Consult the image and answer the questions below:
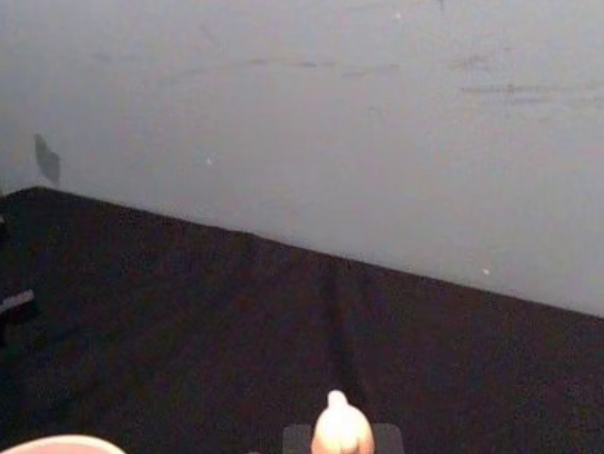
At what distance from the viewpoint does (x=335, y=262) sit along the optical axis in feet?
1.77

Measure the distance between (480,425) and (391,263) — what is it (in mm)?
192

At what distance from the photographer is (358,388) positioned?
0.41 m

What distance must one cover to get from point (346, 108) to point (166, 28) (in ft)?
0.64

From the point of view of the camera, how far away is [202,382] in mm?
442

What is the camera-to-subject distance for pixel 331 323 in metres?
0.47

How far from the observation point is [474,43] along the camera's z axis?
382 millimetres

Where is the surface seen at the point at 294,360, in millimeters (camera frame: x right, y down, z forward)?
(-6, 98, 441)

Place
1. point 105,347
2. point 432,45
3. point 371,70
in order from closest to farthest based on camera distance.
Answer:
point 432,45, point 371,70, point 105,347

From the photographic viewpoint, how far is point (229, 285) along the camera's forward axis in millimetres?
544

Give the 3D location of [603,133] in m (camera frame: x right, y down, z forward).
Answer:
(0.180, -0.056, 0.360)

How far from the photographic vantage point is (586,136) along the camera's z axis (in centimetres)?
36.8

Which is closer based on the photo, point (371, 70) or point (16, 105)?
point (371, 70)

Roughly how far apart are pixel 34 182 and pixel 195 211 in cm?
35.7

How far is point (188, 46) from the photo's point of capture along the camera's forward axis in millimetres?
546

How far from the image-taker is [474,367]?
400 millimetres

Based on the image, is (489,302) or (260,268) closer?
(489,302)

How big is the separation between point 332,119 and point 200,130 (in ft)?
0.54

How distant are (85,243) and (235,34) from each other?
31.8 cm

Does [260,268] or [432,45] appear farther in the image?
[260,268]

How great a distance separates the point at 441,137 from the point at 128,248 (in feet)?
1.22

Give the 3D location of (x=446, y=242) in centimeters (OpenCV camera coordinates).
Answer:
(11.4, 1.2, 47.7)

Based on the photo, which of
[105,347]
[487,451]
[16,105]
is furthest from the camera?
[16,105]
